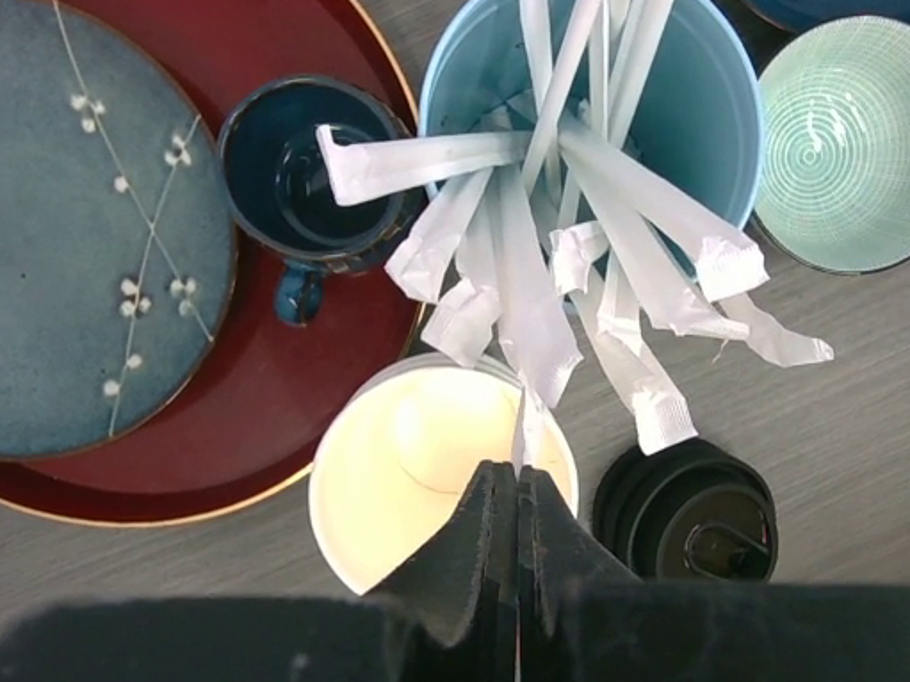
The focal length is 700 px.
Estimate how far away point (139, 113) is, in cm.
32.1
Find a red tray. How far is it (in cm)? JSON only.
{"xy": [230, 25], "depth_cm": 33.6}
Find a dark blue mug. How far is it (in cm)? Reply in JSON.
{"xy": [282, 200], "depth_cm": 33.3}
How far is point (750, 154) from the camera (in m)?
0.21
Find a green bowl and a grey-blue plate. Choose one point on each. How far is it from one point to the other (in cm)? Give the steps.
Green bowl: pixel (871, 111), depth ~ 33.2 cm
Grey-blue plate: pixel (98, 248), depth ~ 33.4 cm
Gap in the image plane ~ 37.8 cm
Depth gap = 33.4 - 33.2 = 0.2 cm
Straight-line distance = sqrt(gap in the image plane**2 + depth gap**2) = sqrt(37.8**2 + 0.2**2) = 37.8 cm
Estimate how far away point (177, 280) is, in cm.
33.5
